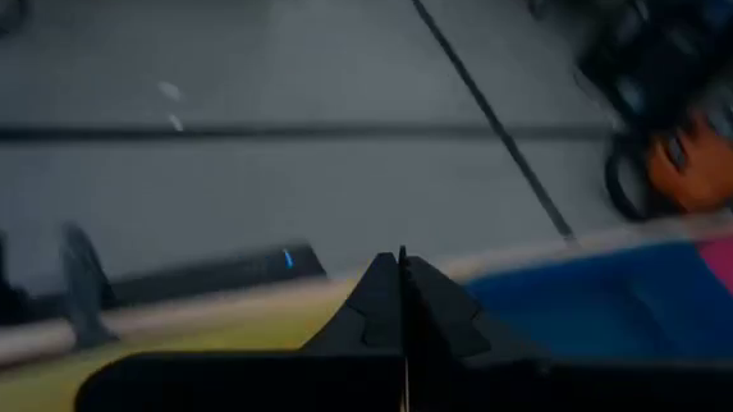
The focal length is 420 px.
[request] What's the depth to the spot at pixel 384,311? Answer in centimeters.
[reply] Maybe 7.3 centimeters.
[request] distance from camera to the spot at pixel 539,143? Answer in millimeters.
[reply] It's roughly 2059 millimeters from the lens.
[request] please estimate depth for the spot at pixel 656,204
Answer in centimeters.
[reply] Roughly 199.0 centimeters.
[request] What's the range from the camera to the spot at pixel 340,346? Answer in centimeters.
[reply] Estimated at 6.1 centimeters.
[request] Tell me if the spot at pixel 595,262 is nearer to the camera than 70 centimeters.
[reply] Yes.
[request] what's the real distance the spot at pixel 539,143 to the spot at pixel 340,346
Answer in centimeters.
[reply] Roughly 220.3 centimeters.
